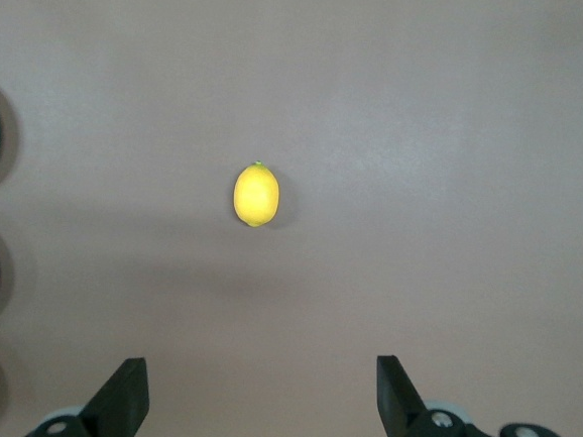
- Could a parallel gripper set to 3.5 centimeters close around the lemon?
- No.
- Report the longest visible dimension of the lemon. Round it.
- 9 centimeters.
